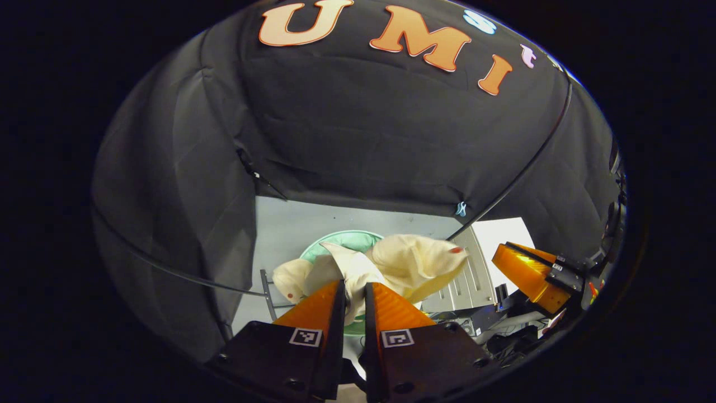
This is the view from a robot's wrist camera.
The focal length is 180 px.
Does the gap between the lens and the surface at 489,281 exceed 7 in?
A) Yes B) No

A) Yes

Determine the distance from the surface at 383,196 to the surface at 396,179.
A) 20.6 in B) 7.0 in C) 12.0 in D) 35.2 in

B) 7.0 in

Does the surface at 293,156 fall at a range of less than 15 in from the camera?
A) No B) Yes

A) No

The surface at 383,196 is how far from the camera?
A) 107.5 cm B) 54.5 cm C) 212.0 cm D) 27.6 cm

A) 107.5 cm

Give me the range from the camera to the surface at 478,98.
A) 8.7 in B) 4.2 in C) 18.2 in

C) 18.2 in

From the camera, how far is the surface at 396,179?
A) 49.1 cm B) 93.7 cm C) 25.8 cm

B) 93.7 cm

